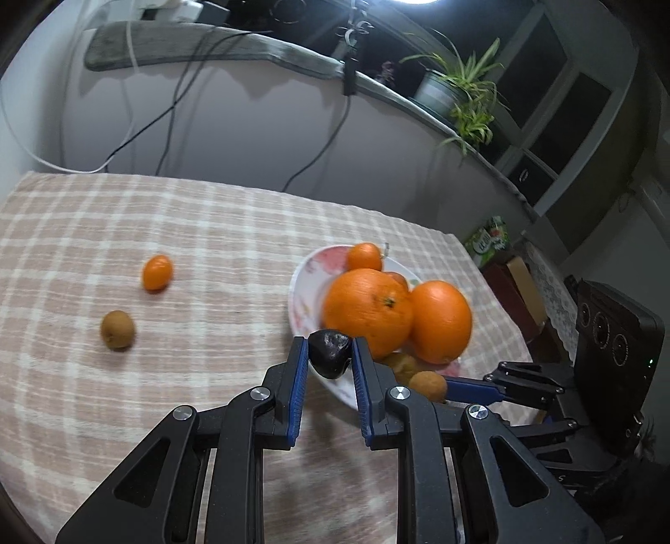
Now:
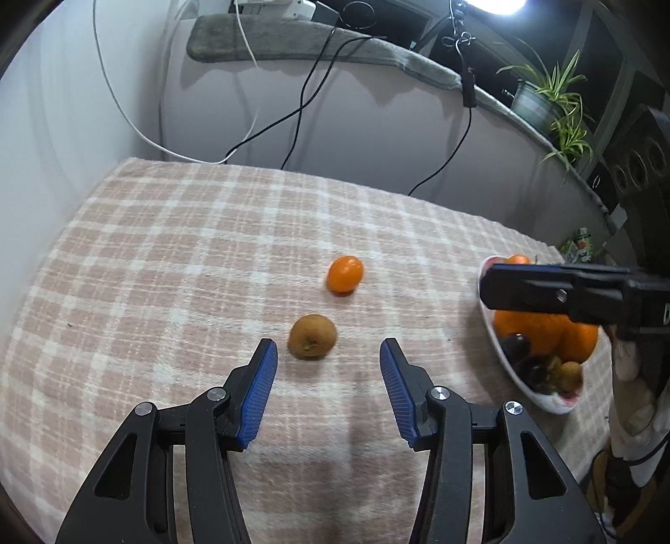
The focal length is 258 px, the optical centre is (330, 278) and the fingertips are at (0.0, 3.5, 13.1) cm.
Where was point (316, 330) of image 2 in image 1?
[113, 324]
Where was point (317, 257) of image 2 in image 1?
[141, 257]
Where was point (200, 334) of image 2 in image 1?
[47, 329]
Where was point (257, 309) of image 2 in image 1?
[87, 307]
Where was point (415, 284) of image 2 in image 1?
[235, 279]
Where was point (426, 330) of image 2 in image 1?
[235, 325]
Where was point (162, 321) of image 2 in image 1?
[27, 319]
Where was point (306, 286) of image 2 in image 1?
[126, 285]
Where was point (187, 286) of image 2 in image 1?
[44, 289]
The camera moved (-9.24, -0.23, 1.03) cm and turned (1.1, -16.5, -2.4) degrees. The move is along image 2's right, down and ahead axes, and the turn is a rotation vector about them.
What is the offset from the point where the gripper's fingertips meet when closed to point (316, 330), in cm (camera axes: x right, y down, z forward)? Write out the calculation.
Match in image 1: (113, 324)
Lens distortion: too large to triangulate
Depth ≈ 14.3 cm
Right of the camera = (x - centre x) * depth / focal length = (316 - 330) * 14.3 / 258 = -0.8 cm
Down from the camera = (y - centre y) * depth / focal length = (330 - 278) * 14.3 / 258 = 2.9 cm
From the fingertips = (right, down, depth) - fingertips = (-0.8, 2.9, 14.3) - (0.0, 3.5, 13.1) = (-0.8, -0.6, 1.2) cm
Would closing now pinch that exact spot? maybe
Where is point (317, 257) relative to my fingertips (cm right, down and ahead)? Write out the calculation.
Match in image 1: (141, 257)
Lens distortion: too large to triangulate
Depth ≈ 20.5 cm
Right of the camera = (x - centre x) * depth / focal length = (317 - 330) * 20.5 / 258 = -1.0 cm
Down from the camera = (y - centre y) * depth / focal length = (257 - 278) * 20.5 / 258 = -1.7 cm
From the fingertips = (right, down, depth) - fingertips = (-1.0, -1.7, 20.5) - (0.0, 3.5, 13.1) = (-1.0, -5.2, 7.4) cm
Would closing now pinch that exact spot? no
